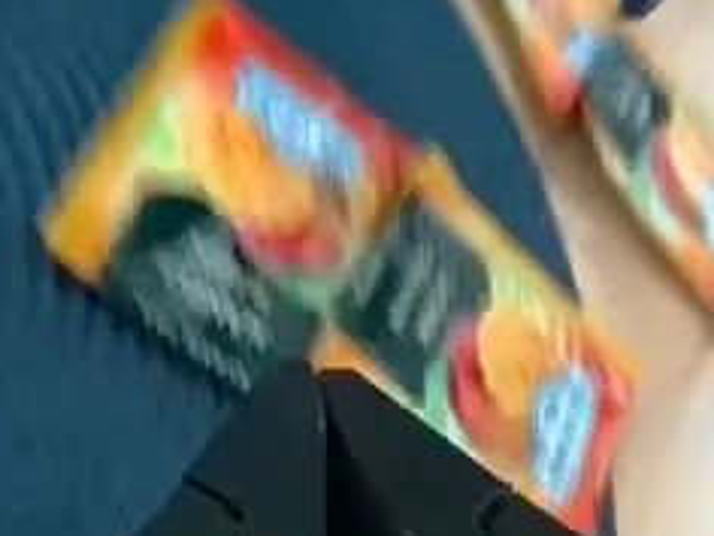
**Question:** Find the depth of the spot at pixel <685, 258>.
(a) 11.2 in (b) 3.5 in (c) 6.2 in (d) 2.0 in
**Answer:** (a) 11.2 in

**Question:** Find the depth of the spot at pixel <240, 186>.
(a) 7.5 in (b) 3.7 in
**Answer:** (a) 7.5 in

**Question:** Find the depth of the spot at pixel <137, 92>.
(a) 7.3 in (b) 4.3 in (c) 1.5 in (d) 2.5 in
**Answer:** (a) 7.3 in

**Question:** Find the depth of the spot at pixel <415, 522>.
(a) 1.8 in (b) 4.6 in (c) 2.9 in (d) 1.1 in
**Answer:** (c) 2.9 in

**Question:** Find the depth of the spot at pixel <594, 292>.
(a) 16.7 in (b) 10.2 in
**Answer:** (b) 10.2 in

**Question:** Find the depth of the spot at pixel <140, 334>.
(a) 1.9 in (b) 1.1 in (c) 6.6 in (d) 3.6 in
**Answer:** (c) 6.6 in

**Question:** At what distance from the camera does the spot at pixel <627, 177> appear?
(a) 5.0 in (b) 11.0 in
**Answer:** (b) 11.0 in

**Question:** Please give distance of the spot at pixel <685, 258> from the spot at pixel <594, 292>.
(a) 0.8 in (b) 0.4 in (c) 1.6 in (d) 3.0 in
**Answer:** (c) 1.6 in

